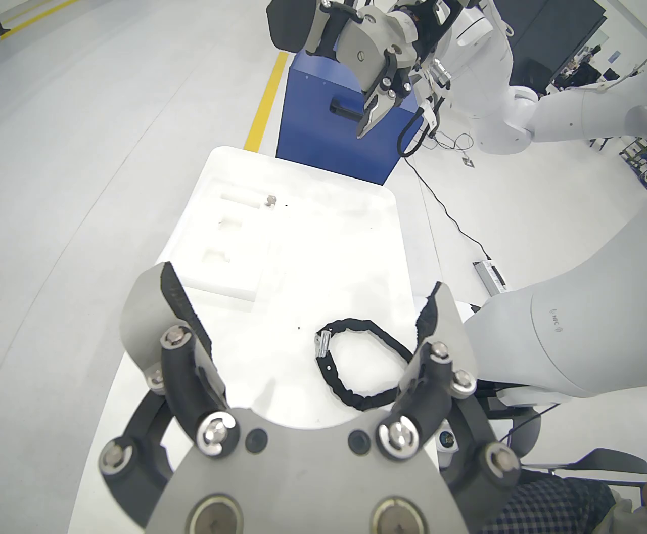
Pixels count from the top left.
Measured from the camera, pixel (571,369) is 36 cm away.
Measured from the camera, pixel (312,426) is 42 cm away.
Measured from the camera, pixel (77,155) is 127 cm away.
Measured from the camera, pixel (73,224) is 108 cm away.
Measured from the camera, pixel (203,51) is 211 cm away.
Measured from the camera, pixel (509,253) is 186 cm away.
